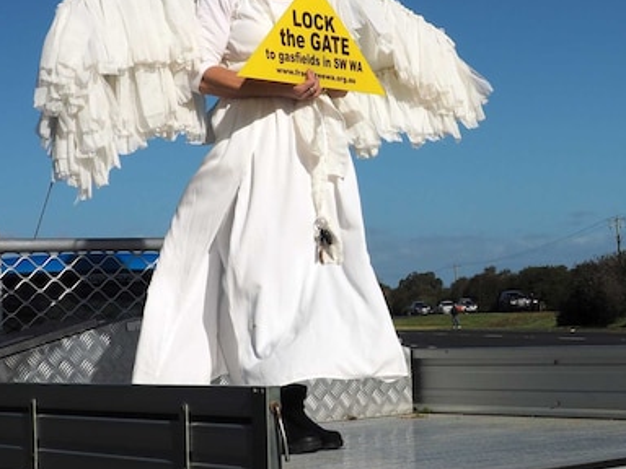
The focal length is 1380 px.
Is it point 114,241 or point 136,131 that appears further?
point 114,241

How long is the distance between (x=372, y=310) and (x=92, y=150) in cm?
122

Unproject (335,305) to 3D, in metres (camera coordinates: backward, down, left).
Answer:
(-5.25, 0.27, -0.08)

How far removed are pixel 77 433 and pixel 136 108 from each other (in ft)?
6.44

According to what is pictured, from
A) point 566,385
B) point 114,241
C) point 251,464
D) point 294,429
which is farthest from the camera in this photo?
point 114,241

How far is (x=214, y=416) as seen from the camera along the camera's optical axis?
309 centimetres

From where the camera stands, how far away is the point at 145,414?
331 cm

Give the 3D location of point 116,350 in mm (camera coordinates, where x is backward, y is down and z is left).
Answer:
(-5813, 478, 803)

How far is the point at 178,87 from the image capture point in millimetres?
5351

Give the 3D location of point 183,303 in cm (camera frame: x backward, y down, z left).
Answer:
(-521, 26, 48)

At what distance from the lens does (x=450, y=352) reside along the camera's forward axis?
5.61 m

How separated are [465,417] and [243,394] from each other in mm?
2497

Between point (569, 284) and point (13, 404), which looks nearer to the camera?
point (13, 404)

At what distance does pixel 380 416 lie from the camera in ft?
17.9

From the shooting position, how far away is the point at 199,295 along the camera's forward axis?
5.24 meters

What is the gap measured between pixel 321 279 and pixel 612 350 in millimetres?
1142

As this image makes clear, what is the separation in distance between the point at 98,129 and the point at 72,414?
178cm

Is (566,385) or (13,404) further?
(566,385)

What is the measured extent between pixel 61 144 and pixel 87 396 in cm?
186

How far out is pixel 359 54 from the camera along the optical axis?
550 centimetres

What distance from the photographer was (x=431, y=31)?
5.97 m

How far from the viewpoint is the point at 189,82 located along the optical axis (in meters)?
5.37

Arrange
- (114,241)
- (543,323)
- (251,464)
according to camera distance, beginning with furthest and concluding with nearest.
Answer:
(543,323)
(114,241)
(251,464)
